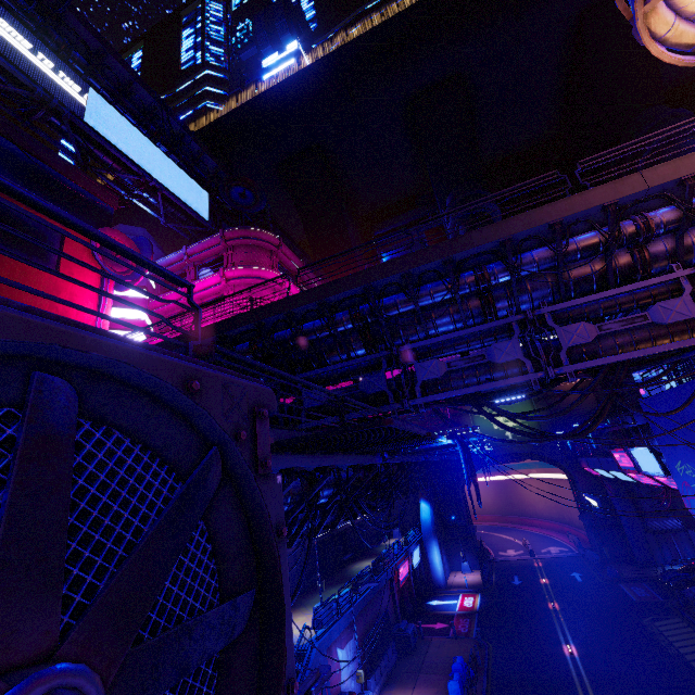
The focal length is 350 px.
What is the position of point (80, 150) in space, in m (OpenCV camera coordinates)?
(-21.78, -16.10, 28.39)

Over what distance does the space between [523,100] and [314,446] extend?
249 ft

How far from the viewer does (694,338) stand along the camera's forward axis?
10414mm

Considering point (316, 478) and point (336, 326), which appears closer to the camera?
point (316, 478)

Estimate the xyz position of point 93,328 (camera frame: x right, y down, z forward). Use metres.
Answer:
(-1.76, -0.13, 2.41)

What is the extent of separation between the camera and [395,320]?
14539 mm

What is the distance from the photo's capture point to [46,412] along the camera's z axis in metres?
2.06

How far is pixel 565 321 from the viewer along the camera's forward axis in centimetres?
1236

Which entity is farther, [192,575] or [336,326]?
[336,326]

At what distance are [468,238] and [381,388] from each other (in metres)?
6.34

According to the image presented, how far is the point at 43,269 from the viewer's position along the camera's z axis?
3.07 metres

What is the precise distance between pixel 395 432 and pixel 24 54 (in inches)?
1390

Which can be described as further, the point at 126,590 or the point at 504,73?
the point at 504,73

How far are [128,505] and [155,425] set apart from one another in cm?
60

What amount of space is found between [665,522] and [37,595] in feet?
159

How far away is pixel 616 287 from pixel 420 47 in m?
58.6

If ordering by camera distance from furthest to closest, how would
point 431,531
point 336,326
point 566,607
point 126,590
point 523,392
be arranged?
point 523,392 → point 431,531 → point 566,607 → point 336,326 → point 126,590

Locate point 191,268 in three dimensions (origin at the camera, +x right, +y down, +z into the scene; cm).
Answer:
(-1641, -829, 3659)

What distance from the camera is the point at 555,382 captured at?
484 inches

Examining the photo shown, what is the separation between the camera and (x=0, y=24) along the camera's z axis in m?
22.4

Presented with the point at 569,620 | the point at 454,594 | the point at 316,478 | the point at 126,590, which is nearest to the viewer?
the point at 126,590

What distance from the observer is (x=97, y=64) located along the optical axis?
91.6ft

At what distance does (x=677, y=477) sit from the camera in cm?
1728
